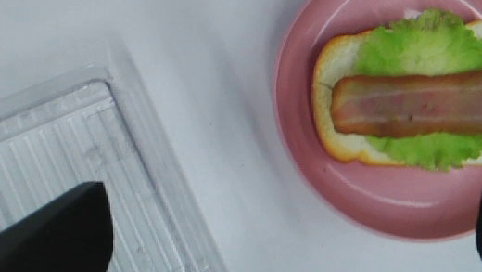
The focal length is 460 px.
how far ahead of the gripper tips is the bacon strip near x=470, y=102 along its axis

20.3 cm

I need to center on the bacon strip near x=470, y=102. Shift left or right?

right

